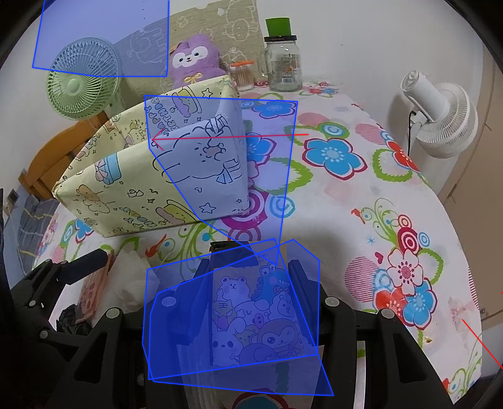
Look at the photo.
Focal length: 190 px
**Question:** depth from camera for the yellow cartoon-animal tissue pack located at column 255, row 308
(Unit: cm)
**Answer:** 9.2 cm.

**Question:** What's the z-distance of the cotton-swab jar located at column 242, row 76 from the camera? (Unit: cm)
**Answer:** 38.9 cm.

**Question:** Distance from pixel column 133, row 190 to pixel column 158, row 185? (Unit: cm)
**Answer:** 2.4 cm.

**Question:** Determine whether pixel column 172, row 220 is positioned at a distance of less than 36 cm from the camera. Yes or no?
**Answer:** Yes.

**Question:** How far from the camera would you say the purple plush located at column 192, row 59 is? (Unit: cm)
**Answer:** 32.7 cm.

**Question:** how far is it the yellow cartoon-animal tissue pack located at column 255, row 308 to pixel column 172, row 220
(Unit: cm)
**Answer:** 11.9 cm.

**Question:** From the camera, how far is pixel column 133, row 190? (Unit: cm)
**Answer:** 13.5 cm.

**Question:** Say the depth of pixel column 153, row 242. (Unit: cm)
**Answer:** 18.2 cm.

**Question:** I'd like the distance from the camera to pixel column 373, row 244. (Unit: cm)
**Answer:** 14.1 cm.

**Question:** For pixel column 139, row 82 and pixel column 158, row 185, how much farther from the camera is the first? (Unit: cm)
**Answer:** 28.3 cm.

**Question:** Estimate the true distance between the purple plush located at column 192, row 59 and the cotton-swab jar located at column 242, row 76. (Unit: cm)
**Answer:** 13.2 cm.

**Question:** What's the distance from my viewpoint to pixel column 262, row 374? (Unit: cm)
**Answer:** 9.9 cm.

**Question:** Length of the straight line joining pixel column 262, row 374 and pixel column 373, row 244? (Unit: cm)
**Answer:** 13.5 cm.

